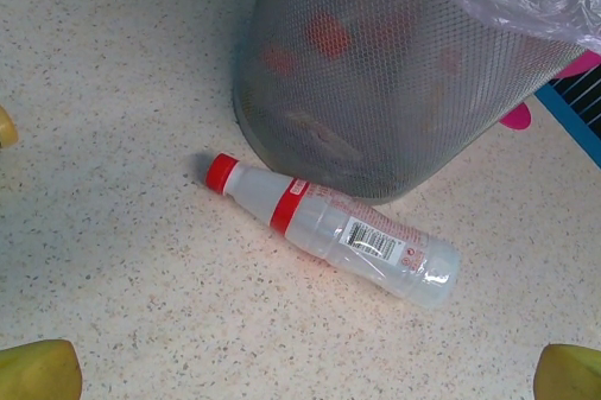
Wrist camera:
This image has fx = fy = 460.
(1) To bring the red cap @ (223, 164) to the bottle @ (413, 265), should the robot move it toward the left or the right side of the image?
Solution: Right.
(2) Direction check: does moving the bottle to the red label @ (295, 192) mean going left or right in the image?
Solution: Left.
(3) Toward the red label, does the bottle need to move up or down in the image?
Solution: Up.
